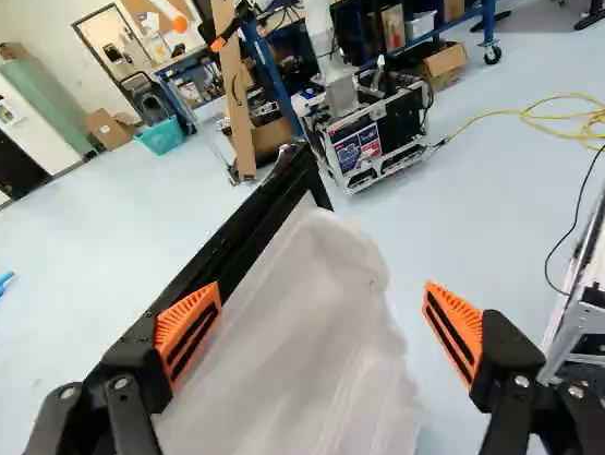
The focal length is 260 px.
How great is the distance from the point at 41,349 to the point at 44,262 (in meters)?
1.378

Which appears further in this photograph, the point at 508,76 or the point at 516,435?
the point at 508,76

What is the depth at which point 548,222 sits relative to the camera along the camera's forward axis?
948 mm

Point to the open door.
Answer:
(249,236)

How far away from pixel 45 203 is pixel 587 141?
21.107 ft

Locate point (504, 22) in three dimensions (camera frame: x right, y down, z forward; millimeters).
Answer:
(2209, -2252, 2685)

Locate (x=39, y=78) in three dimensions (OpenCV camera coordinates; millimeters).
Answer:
(-4568, -2600, 4698)

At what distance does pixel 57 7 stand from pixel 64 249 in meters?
4.718

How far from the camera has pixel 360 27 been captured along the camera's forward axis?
1831 mm

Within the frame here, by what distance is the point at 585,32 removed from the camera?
192.1 cm

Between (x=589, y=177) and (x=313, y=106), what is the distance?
127.6 cm

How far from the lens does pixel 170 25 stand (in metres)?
3.887

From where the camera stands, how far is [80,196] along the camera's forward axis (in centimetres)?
382.9

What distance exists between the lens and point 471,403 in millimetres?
640

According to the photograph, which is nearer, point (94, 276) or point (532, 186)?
point (532, 186)

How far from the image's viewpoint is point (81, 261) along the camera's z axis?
2.279 m

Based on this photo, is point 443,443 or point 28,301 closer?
point 443,443

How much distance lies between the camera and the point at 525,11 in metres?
2.732
